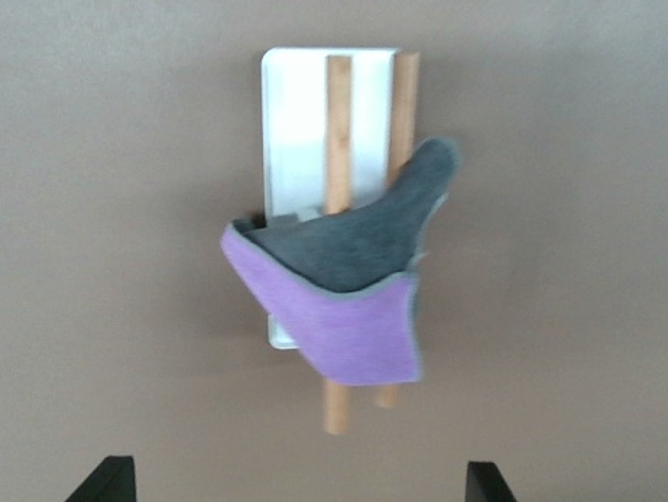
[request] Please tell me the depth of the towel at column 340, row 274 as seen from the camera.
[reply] 0.327 m.
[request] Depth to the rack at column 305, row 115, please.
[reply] 0.418 m.
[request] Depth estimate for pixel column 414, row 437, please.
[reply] 0.538 m.
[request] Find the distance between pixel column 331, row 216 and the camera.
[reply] 0.321 m.
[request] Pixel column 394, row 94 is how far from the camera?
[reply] 0.326 m.
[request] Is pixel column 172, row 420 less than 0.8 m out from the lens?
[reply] Yes.
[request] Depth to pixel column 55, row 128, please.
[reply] 0.399 m.
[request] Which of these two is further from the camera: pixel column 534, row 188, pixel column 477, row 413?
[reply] Pixel column 477, row 413.
